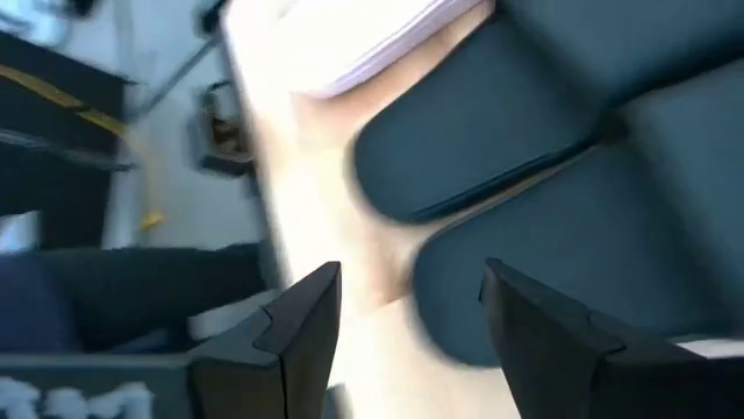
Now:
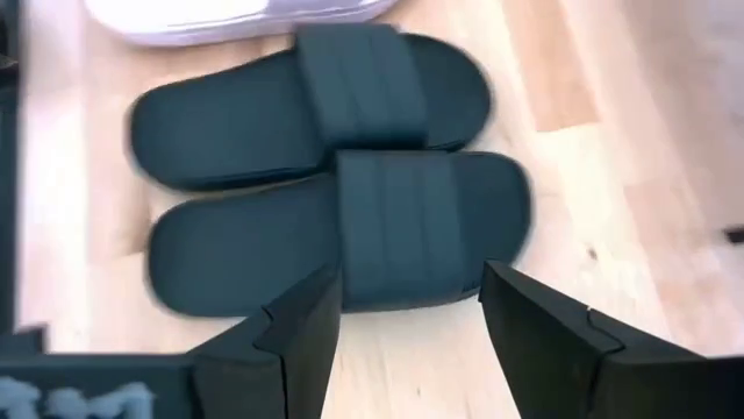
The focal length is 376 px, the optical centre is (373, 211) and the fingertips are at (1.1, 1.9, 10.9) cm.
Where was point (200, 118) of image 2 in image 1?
[417, 139]
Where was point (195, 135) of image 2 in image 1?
[419, 160]
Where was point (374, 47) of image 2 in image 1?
out of view
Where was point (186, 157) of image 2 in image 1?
[417, 186]
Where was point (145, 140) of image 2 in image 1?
[373, 183]
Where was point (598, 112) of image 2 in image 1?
out of view
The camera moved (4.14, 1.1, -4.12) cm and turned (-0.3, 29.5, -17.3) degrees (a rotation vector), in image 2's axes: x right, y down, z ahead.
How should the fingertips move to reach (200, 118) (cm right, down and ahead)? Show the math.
Same point in image 1: (417, 139)
Lens distortion: small
Without the rotation = (417, 139) rotated by (0.3, -29.5, 17.3) degrees = (240, 119)
Parallax in x = 240 − 200 = 40 px
Pixels from centre = 240 − 373 = -133 px
Depth = (focal length × move right − pixels from centre × move ahead) ÷ parallax = (376 × 4.14 − (-133) × (-4.12)) ÷ 40 = (1556.64 − 547.96) ÷ 40 = 1008.68 ÷ 40 = 25.2 cm
Right of the camera = (x − centre x) × depth ÷ focal length = (200 − 373) × 25.2 ÷ 376 = -11.6 cm
Down from the camera = (y − centre y) × depth ÷ focal length = (118 − 211) × 25.2 ÷ 376 = -6.2 cm
From the fingertips = (right, down, depth) − fingertips = (-11.6, -6.2, 25.2) − (1.1, 1.9, 10.9) = (-12.7, -8.1, 14.3) cm
Would closing now pinch that exact spot? no
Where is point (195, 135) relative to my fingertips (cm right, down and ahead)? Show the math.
Same point in image 1: (419, 160)
Lens distortion: small
Without the rotation = (419, 160) rotated by (0.3, -29.5, 17.3) degrees = (235, 141)
Parallax in x = 235 − 195 = 40 px
Pixels from centre = 235 − 373 = -138 px
Depth = (focal length × move right − pixels from centre × move ahead) ÷ parallax = (376 × 4.14 − (-138) × (-4.12)) ÷ 40 = (1556.64 − 568.56) ÷ 40 = 988.08 ÷ 40 = 24.7 cm
Right of the camera = (x − centre x) × depth ÷ focal length = (195 − 373) × 24.7 ÷ 376 = -11.7 cm
Down from the camera = (y − centre y) × depth ÷ focal length = (135 − 211) × 24.7 ÷ 376 = -5.0 cm
From the fingertips = (right, down, depth) − fingertips = (-11.7, -5.0, 24.7) − (1.1, 1.9, 10.9) = (-12.8, -6.9, 13.8) cm
Would closing now pinch that exact spot? no
